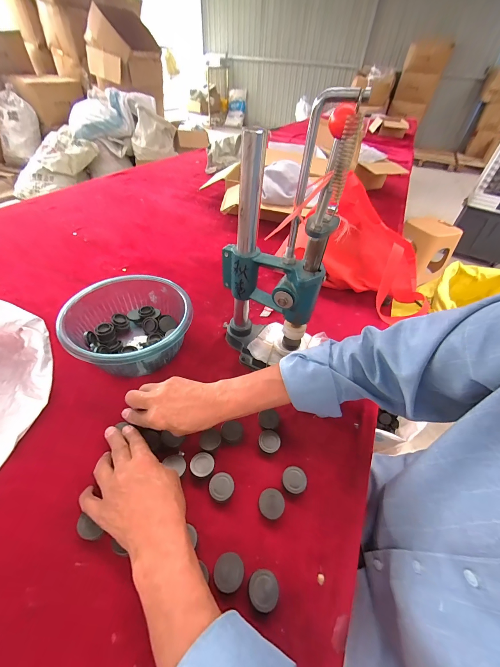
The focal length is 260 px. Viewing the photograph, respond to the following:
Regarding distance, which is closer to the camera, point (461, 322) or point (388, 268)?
point (461, 322)

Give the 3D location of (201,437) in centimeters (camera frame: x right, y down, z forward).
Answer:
(-7.0, 15.2, 37.5)

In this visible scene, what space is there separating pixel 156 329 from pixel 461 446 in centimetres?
49.7

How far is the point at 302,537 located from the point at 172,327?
0.41m

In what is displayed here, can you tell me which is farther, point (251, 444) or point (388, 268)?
point (388, 268)

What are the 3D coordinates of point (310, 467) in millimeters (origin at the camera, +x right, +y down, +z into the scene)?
(88, 196, 376)

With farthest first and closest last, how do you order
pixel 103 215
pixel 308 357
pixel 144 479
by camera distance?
pixel 103 215
pixel 308 357
pixel 144 479

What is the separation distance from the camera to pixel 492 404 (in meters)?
0.22

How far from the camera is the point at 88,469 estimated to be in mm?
363

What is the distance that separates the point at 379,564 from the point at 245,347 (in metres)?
0.37

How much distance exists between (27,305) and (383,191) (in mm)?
1490

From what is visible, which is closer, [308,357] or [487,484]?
[487,484]

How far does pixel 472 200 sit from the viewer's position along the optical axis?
2.11 meters

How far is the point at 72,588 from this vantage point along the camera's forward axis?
10.90 inches

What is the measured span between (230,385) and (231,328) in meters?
0.17

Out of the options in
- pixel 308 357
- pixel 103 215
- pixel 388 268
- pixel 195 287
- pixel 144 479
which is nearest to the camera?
pixel 144 479

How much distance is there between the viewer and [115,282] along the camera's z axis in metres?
0.51

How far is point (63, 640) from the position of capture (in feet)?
0.83

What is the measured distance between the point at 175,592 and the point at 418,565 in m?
0.26

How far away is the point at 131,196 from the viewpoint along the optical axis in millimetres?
1018

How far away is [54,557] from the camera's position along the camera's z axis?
0.960 feet

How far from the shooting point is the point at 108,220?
0.87 metres

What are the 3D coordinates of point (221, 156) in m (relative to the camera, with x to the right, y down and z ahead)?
(-0.136, -0.850, 1.238)
